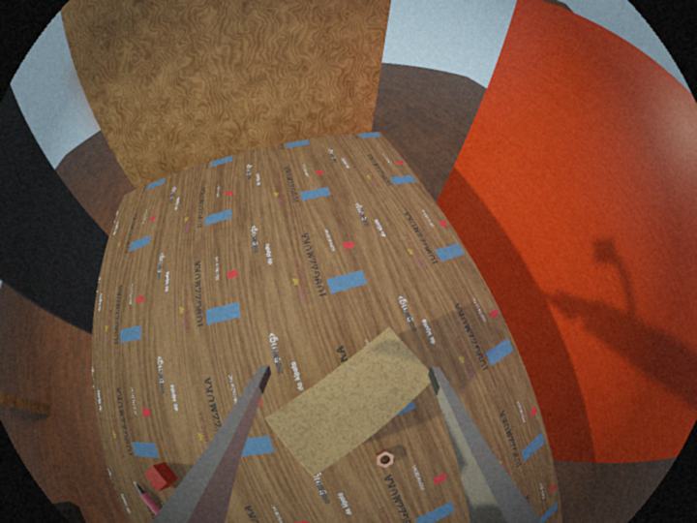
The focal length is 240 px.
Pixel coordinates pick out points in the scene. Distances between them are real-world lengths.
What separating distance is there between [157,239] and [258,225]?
177 mm

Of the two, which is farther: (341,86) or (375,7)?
(341,86)

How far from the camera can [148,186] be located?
0.35m

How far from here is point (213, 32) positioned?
21.8 centimetres

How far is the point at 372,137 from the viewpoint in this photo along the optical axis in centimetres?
44.9

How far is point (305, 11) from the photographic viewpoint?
9.51 inches

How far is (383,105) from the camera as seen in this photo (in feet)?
6.89

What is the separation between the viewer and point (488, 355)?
0.24 m

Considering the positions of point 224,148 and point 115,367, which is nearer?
point 115,367

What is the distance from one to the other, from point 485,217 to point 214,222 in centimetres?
64.7

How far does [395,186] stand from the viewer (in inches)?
14.59

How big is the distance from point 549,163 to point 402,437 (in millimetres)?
552

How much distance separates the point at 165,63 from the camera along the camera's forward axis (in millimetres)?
221

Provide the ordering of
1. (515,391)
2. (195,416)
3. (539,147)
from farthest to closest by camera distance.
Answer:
1. (539,147)
2. (515,391)
3. (195,416)

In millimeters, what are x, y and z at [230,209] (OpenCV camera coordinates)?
(-177, -78, 323)

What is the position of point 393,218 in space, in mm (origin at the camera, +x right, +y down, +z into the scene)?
(65, -62, 334)

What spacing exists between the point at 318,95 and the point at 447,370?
528 mm
